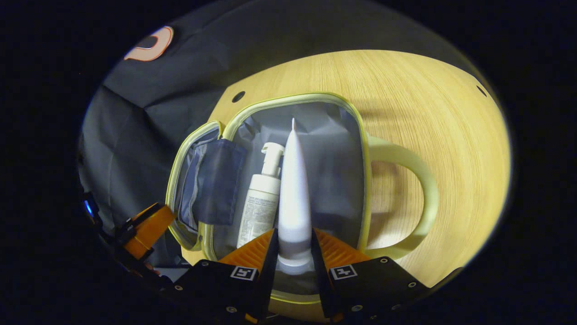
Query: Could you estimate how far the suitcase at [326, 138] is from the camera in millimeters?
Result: Roughly 201 mm
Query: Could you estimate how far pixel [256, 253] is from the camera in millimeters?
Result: Roughly 88 mm
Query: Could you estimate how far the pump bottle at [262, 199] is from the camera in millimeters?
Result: Roughly 179 mm
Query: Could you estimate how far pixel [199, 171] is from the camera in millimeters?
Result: Roughly 263 mm
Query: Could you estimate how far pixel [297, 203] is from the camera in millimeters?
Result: Roughly 116 mm
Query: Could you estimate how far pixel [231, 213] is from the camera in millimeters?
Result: Roughly 204 mm
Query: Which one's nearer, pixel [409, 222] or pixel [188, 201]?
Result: Pixel [409, 222]
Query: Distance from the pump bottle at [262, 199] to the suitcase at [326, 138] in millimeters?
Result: Roughly 129 mm
